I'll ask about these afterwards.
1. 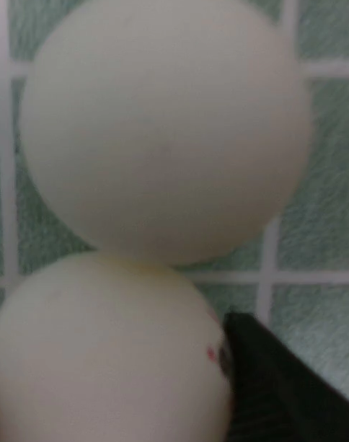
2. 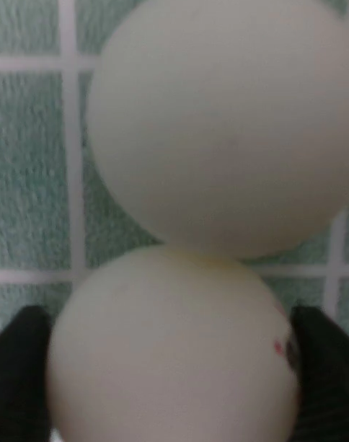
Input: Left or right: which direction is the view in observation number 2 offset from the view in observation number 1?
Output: left
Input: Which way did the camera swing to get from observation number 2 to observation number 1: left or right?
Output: right
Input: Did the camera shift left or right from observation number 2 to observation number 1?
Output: right
